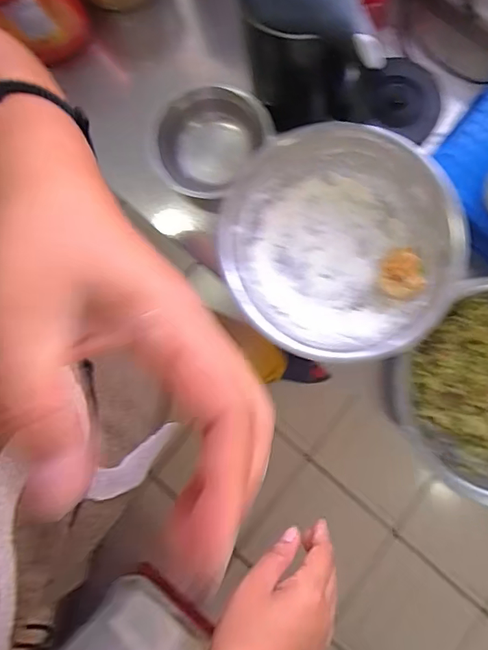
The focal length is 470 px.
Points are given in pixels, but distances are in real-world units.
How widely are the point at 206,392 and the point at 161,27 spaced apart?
0.84 metres

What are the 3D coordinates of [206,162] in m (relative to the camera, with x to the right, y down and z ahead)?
(-0.054, -0.249, 0.690)

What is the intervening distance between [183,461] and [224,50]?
1.13 metres

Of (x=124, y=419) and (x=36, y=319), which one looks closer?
(x=36, y=319)

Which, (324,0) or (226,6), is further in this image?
(226,6)

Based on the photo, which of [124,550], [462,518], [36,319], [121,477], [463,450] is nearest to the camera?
[36,319]

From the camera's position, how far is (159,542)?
1.55m

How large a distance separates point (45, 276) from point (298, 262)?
519 mm

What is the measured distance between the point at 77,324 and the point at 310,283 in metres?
0.52

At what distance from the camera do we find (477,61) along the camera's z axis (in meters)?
0.66

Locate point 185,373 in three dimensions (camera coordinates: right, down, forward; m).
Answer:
(-0.017, 0.014, 0.164)

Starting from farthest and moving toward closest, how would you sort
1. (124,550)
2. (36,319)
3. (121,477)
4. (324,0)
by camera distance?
(124,550) > (121,477) > (324,0) > (36,319)

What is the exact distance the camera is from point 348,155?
605 millimetres

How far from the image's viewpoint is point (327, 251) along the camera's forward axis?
65.9cm

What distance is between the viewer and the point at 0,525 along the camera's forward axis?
38.0cm

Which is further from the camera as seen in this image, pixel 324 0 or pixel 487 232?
pixel 487 232

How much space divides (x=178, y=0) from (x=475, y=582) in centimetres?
159.2

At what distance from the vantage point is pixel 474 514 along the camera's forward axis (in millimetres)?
1342

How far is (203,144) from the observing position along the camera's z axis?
26.66 inches

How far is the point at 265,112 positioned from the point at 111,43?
355 mm

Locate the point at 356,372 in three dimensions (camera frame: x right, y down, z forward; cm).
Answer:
(33.7, 12.7, 138.2)

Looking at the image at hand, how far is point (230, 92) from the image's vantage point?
2.073 ft

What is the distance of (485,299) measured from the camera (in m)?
0.59
